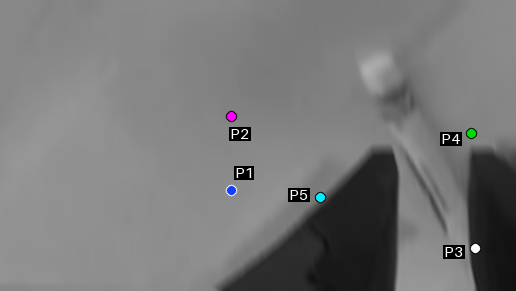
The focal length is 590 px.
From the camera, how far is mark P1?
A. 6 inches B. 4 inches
A.
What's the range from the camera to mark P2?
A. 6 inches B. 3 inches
A.
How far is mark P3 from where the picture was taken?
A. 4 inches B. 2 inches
A.
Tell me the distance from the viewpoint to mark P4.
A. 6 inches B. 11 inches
A.
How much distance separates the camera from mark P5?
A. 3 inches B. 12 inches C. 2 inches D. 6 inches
D.
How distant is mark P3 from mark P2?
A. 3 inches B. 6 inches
A.
